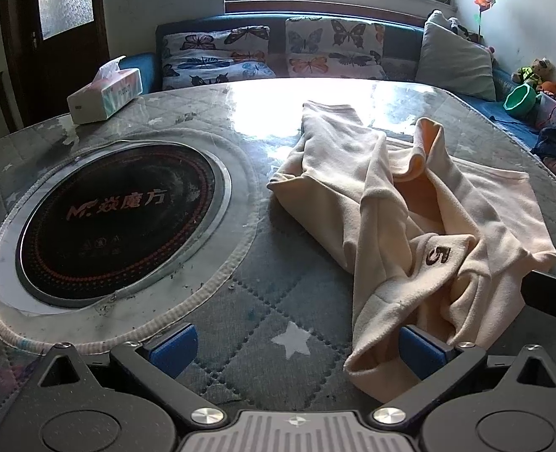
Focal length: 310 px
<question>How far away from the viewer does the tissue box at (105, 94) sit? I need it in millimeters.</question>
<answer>It's about 422 millimeters away.</answer>
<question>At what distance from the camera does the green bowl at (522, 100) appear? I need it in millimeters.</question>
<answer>That's 1357 millimeters.</answer>
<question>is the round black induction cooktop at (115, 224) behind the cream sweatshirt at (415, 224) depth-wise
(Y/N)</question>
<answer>Y.</answer>
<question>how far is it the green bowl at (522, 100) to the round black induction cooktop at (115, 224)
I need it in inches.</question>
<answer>Around 83.4 inches.</answer>
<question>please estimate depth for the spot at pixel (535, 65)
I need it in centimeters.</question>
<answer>Its depth is about 137.6 centimeters.</answer>
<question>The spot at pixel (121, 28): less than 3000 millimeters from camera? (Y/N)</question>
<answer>Y.</answer>
